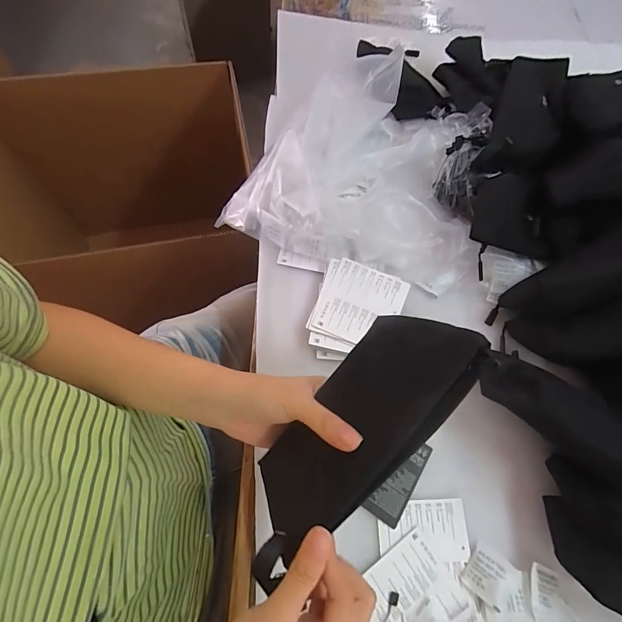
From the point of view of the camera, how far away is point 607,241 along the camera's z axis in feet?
1.358

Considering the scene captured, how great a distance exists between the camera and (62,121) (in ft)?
3.155

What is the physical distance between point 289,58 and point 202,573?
38.04 inches

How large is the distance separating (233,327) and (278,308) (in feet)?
0.322

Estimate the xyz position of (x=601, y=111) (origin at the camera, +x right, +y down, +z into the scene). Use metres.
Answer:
(0.361, -0.248, 0.448)

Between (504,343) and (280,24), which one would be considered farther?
(280,24)

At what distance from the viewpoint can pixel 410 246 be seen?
1.381ft

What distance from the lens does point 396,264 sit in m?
0.460

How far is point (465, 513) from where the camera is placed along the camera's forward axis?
36.6 cm

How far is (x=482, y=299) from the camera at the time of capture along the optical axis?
45.9cm

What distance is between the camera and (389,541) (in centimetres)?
35.0

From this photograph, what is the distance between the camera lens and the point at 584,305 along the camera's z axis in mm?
391

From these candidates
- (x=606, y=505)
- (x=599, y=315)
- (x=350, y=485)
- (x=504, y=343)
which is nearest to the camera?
(x=350, y=485)

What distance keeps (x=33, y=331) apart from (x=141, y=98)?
0.882 meters

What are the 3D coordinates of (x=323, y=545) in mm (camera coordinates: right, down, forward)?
(8, 147, 225)

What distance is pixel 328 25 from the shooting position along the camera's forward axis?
701 millimetres

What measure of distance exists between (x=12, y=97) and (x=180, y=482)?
108.9 cm

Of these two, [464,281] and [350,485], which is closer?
[350,485]

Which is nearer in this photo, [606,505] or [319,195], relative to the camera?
[606,505]

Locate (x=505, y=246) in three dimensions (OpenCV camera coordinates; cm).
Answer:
(24.7, -8.2, 45.8)

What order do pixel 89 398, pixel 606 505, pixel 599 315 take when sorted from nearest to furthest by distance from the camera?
1. pixel 89 398
2. pixel 606 505
3. pixel 599 315

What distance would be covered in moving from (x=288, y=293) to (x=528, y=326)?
28.6 centimetres

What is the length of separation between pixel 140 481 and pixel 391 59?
0.583 metres
